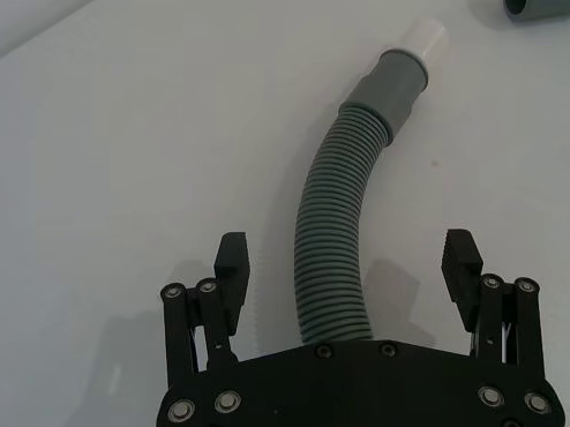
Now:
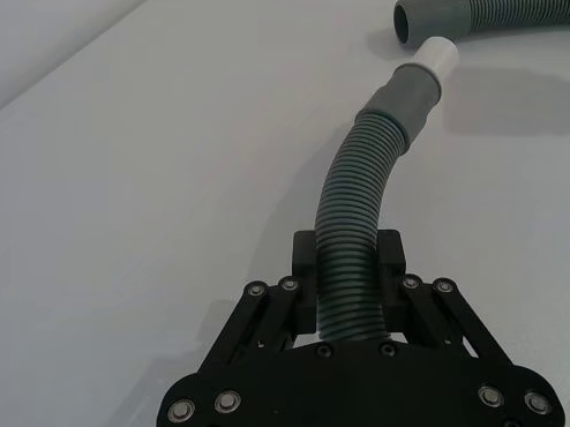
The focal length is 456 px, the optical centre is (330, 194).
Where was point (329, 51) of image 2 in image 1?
[429, 12]
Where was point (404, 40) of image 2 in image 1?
[517, 10]
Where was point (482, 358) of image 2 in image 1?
on the gripper
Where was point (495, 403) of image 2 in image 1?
on the gripper
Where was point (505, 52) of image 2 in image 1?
out of view
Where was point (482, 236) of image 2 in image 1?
out of view
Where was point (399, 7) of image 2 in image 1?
out of view
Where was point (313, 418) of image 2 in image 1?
on the gripper
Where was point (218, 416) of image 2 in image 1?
on the gripper
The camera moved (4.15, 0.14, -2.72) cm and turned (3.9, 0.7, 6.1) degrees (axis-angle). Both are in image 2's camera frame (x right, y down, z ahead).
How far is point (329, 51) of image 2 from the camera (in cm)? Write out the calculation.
Match in image 1: (429, 12)
Lens distortion: small
Without the rotation = (429, 12) rotated by (-3.9, -0.7, -6.1) degrees = (403, 39)
Parallax in x = 403 - 329 = 74 px
Pixels from centre = 403 - 330 = 73 px
Depth = (focal length * move right - pixels from centre * move ahead) / parallax = (456 * 4.15 - 73 * (-2.72)) / 74 = (1892.4 - (-198.56)) / 74 = 2090.96 / 74 = 28.3 cm
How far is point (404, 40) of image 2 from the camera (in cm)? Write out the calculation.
Match in image 1: (517, 10)
Lens distortion: small
Without the rotation = (517, 10) rotated by (-3.9, -0.7, -6.1) degrees = (487, 28)
Parallax in x = 487 - 404 = 83 px
Pixels from centre = 487 - 330 = 157 px
Depth = (focal length * move right - pixels from centre * move ahead) / parallax = (456 * 4.15 - 157 * (-2.72)) / 83 = (1892.4 - (-427.04)) / 83 = 2319.44 / 83 = 27.9 cm
